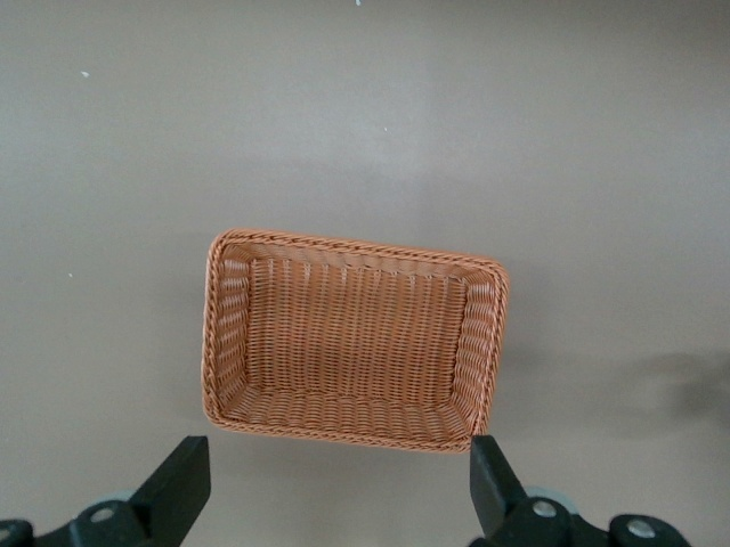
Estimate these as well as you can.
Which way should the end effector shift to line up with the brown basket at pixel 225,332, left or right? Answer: left
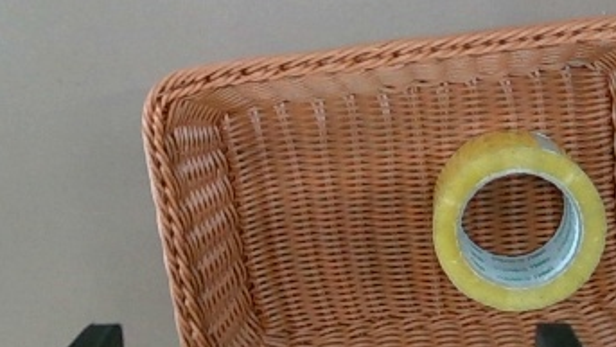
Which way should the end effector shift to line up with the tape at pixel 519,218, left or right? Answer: right
